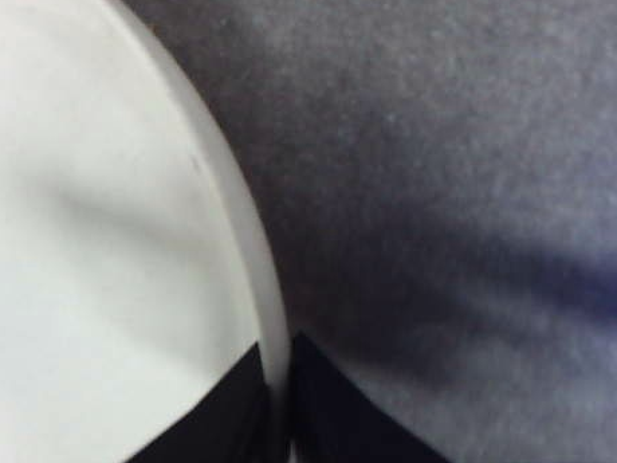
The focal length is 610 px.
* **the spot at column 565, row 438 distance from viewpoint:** 0.14 m.
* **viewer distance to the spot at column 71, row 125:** 0.16 m.
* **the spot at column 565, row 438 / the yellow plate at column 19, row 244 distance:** 0.16 m.
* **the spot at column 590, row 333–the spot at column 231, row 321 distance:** 0.08 m.
